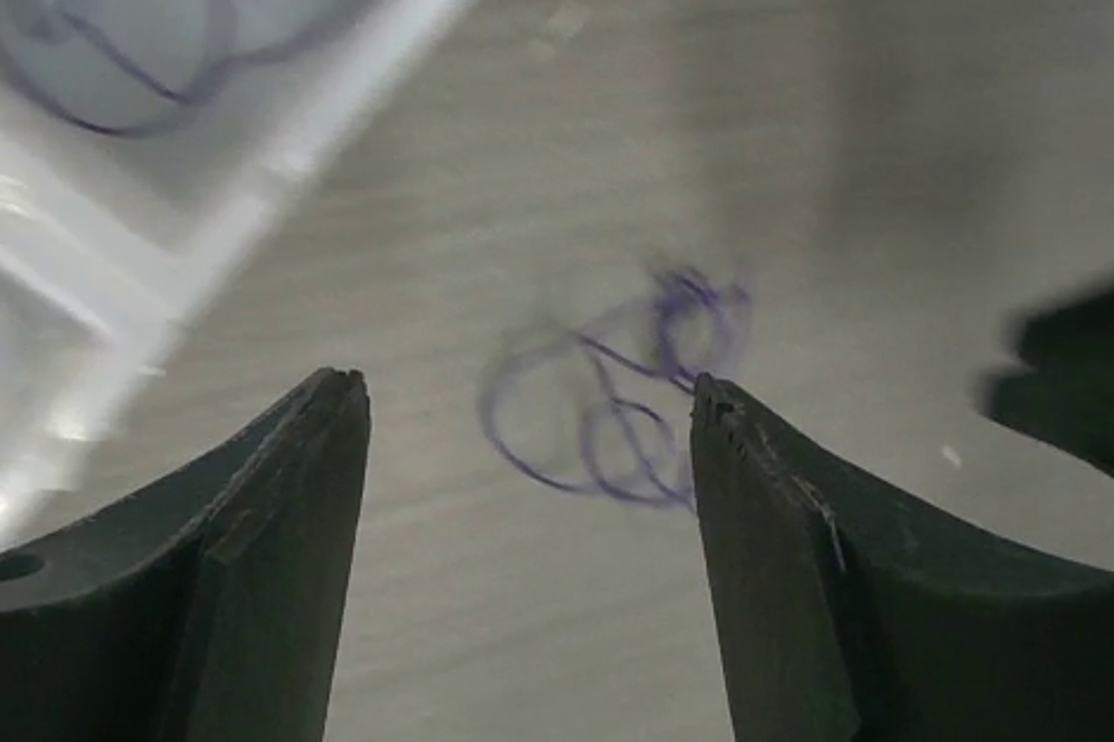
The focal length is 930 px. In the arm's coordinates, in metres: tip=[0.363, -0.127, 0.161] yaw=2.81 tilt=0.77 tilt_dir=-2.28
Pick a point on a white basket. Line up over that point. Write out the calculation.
White basket: pixel (88, 235)
Spot straight below the gripper: (370, 256)
Error right in the image ≈ -0.069 m
Error up in the image ≈ 0.019 m
Image right, in the arm's axes = (cos(yaw), sin(yaw)) = (cos(2.81), sin(2.81)) = (-0.946, 0.326)
Image up, in the arm's axes = (-sin(yaw), cos(yaw)) = (-0.326, -0.946)
Move = error right × image right + error up × image up = -0.069 × (-0.946, 0.326) + 0.019 × (-0.326, -0.946) = (0.059, -0.040) m
Target = tip + move = (0.363, -0.127) + (0.059, -0.040) = (0.422, -0.167) m
Distance to move = √(0.059² + (-0.040)²) = 0.071 m
Already lined up (within 0.02 m)? 0.071 ≥ 0.02, so no
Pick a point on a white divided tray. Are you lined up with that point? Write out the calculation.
White divided tray: pixel (48, 150)
Spot straight below the gripper: (370, 256)
Error right in the image ≈ -0.077 m
Error up in the image ≈ 0.036 m
Image right, in the arm's axes = (cos(yaw), sin(yaw)) = (cos(2.81), sin(2.81)) = (-0.946, 0.326)
Image up, in the arm's axes = (-sin(yaw), cos(yaw)) = (-0.326, -0.946)
Move = error right × image right + error up × image up = -0.077 × (-0.946, 0.326) + 0.036 × (-0.326, -0.946) = (0.061, -0.059) m
Target = tip + move = (0.363, -0.127) + (0.061, -0.059) = (0.424, -0.186) m
Distance to move = √(0.061² + (-0.059)²) = 0.085 m
Lined up (within 0.02 m)? 0.085 ≥ 0.02, so no
